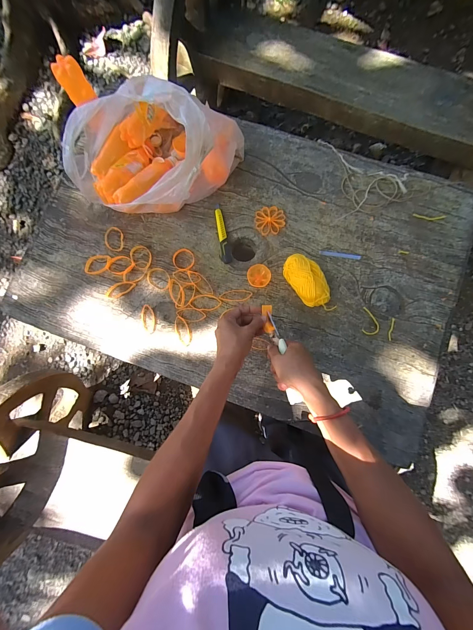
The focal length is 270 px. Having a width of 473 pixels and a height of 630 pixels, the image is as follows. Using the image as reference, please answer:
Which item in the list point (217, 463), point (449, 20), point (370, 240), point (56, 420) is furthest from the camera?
point (449, 20)

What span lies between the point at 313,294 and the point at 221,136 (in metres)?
0.362

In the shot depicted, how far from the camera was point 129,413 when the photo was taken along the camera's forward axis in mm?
1275

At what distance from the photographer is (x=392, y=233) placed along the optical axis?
1.892ft

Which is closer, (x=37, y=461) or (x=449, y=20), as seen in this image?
(x=37, y=461)

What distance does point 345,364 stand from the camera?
0.546 meters

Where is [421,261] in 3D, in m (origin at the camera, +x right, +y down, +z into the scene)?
(0.391, -0.113, 0.566)

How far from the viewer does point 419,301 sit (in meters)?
0.554

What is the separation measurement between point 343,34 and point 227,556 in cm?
205.2

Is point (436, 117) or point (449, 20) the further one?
point (449, 20)

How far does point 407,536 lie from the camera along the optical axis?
0.275 meters

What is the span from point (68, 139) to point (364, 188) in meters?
0.597

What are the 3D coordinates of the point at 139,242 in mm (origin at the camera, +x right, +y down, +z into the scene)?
(-218, -163, 599)

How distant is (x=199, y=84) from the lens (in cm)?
101.6

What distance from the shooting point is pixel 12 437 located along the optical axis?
0.839 metres

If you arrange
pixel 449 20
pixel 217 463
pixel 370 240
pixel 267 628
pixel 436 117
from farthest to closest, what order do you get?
pixel 449 20, pixel 436 117, pixel 370 240, pixel 217 463, pixel 267 628

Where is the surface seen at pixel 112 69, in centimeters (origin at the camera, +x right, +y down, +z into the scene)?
(-68.1, -134.8, 146.7)

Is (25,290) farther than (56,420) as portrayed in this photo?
No

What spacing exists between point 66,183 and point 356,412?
0.816 meters

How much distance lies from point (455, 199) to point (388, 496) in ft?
2.011

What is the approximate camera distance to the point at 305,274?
1.700ft

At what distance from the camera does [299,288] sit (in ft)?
1.737

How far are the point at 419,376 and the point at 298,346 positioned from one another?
296 millimetres
